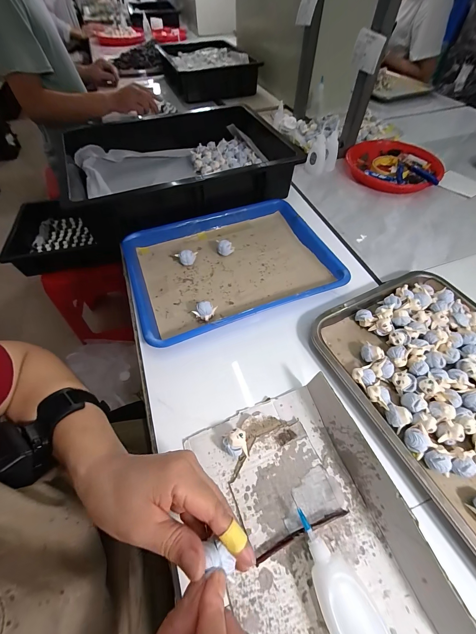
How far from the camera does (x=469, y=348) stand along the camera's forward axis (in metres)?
0.34

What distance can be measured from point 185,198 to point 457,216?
542 millimetres

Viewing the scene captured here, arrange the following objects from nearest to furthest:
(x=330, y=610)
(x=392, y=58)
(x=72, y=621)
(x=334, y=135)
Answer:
(x=72, y=621), (x=330, y=610), (x=334, y=135), (x=392, y=58)

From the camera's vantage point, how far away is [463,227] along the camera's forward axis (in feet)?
1.61

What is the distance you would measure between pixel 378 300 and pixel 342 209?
0.24 m

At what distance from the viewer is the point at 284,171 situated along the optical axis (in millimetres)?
490

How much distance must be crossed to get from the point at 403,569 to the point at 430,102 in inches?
48.41

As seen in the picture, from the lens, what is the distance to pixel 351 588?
0.21 meters

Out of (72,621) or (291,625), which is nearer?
(72,621)

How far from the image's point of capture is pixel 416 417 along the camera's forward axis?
11.45 inches

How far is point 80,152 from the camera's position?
2.256 ft

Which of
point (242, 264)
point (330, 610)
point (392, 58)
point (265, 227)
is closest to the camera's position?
point (330, 610)

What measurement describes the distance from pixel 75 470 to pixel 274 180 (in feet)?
1.74

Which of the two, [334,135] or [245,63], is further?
[245,63]

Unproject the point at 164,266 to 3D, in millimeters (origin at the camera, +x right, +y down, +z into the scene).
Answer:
(-133, -92, 463)

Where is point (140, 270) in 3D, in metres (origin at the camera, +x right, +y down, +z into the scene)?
(-0.176, -0.084, 0.458)

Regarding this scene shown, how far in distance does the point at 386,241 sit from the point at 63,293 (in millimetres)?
1156

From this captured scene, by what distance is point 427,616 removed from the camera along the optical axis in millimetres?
216

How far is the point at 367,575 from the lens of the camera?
0.23m

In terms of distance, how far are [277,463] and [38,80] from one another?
77.14 inches

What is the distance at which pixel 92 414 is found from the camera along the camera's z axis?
0.26 metres

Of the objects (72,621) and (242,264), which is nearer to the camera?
(72,621)

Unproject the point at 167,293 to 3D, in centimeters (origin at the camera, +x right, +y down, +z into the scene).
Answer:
(-11.7, -4.0, 42.3)
